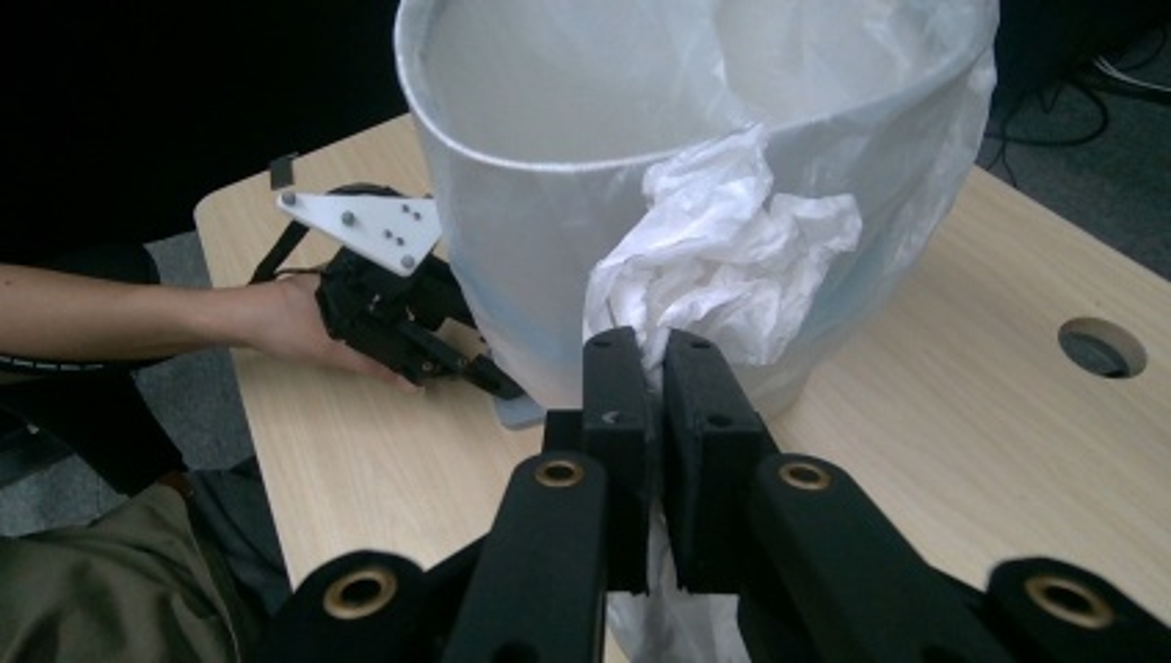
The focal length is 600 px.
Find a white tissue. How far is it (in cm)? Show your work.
Pixel: (713, 269)
Opposite edges: (647, 214), (802, 320)
Span in pixels = √((802 − 647)² + (320 − 214)²) = 188 px
Physical span ≈ 4.0 cm
Depth = focal length × physical span ÷ span in pixels = 600 × 4.0 ÷ 188 = 12.8 cm
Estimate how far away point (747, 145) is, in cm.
14.0
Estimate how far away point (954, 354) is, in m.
0.398
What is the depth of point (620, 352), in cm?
9.5
